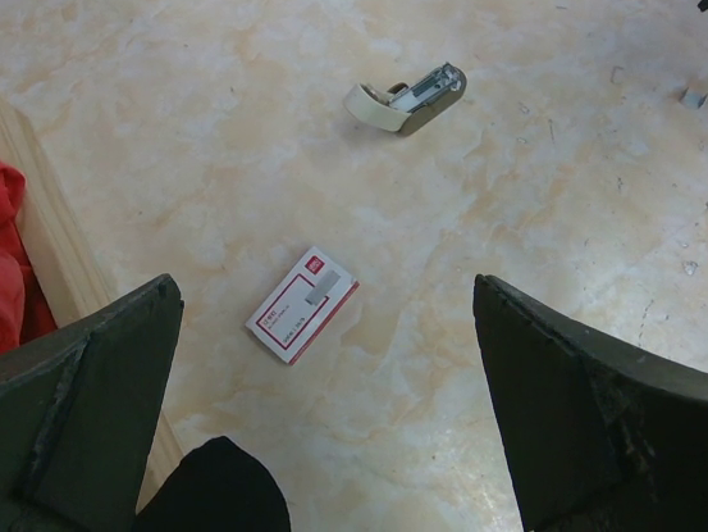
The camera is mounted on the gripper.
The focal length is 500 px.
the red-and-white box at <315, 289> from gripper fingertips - 6.8 inches
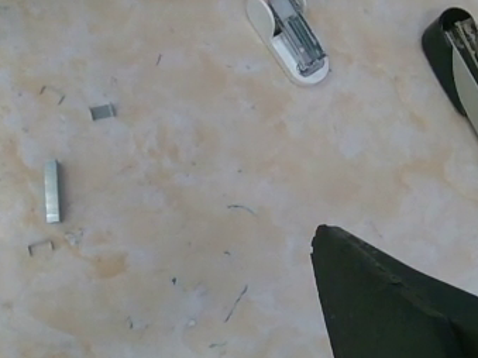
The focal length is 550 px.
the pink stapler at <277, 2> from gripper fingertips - 9.0 inches
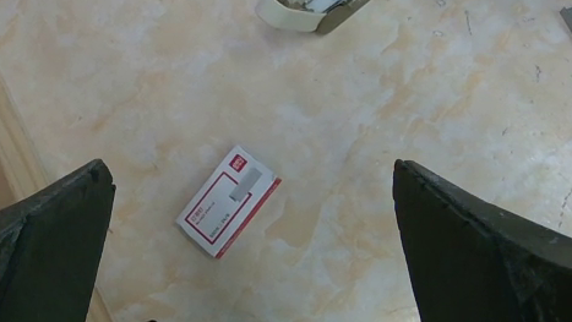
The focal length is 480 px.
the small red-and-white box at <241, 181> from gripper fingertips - 7.0 inches
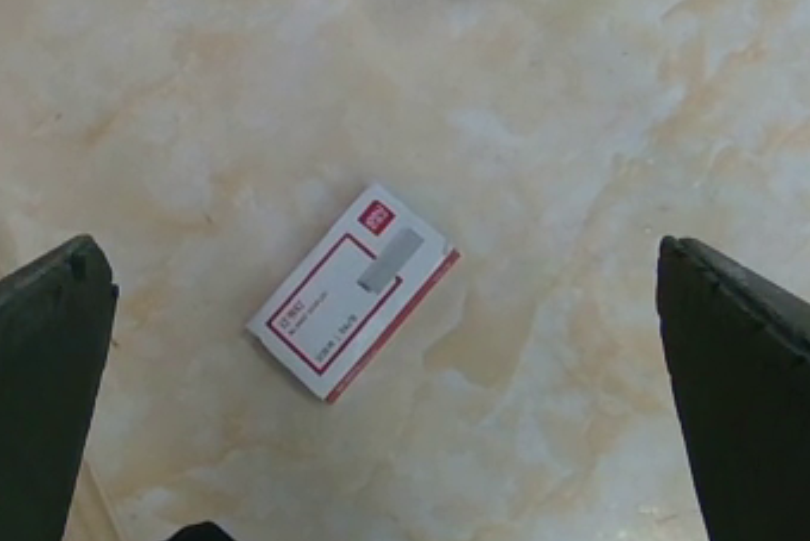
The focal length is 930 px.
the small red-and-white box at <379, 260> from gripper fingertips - 6.7 inches
